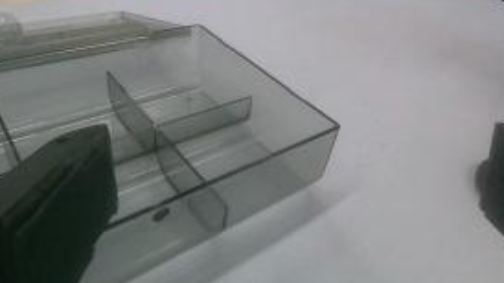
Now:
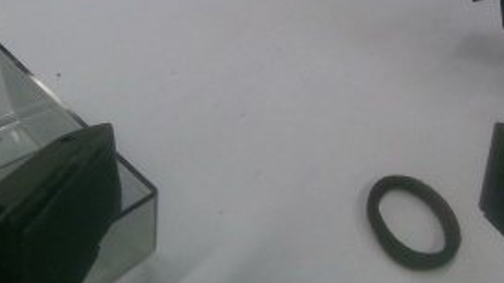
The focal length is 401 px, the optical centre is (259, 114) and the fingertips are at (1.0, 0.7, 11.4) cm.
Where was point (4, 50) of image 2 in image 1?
[209, 32]
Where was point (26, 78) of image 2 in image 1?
[228, 51]
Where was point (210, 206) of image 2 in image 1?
[349, 161]
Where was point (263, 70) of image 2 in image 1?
[376, 74]
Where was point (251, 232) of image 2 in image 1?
[383, 182]
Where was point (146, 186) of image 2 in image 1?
[330, 121]
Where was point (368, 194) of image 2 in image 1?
[475, 170]
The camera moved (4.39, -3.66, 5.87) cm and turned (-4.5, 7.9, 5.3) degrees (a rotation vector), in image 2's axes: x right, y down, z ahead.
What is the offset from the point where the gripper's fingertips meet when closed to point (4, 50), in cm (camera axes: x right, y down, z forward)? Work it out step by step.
In image 1: (209, 32)
Lens distortion: small
With the camera's turn undone = (209, 32) rotated by (4.5, -7.9, -5.3) degrees = (141, 4)
Shift in x = 141 - 4 = 137 px
Pixels from centre = 141 - 259 = -118 px
Depth = (focal length * move right - pixels from centre * move ahead) / shift = (401 * 4.39 - (-118) * 5.87) / 137 = (1760.39 - (-692.66)) / 137 = 2453.05 / 137 = 17.9 cm
Right of the camera = (x - centre x) * depth / focal length = (4 - 259) * 17.9 / 401 = -11.4 cm
Down from the camera = (y - centre y) * depth / focal length = (50 - 114) * 17.9 / 401 = -2.9 cm
From the fingertips = (right, down, depth) - fingertips = (-11.4, -2.9, 17.9) - (1.0, 0.7, 11.4) = (-12.4, -3.6, 6.5) cm
If I closed now, would that point be between the fingertips? no
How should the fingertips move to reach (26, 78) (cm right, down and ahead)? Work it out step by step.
In image 1: (228, 51)
Lens distortion: small
With the camera's turn undone = (228, 51) rotated by (4.5, -7.9, -5.3) degrees = (163, 22)
Shift in x = 163 - 26 = 137 px
Pixels from centre = 163 - 259 = -96 px
Depth = (focal length * move right - pixels from centre * move ahead) / shift = (401 * 4.39 - (-96) * 5.87) / 137 = (1760.39 - (-563.52)) / 137 = 2323.91 / 137 = 17.0 cm
Right of the camera = (x - centre x) * depth / focal length = (26 - 259) * 17.0 / 401 = -9.9 cm
Down from the camera = (y - centre y) * depth / focal length = (78 - 114) * 17.0 / 401 = -1.5 cm
From the fingertips = (right, down, depth) - fingertips = (-9.9, -1.5, 17.0) - (1.0, 0.7, 11.4) = (-10.9, -2.2, 5.6) cm
If I closed now, would that point be between the fingertips? no
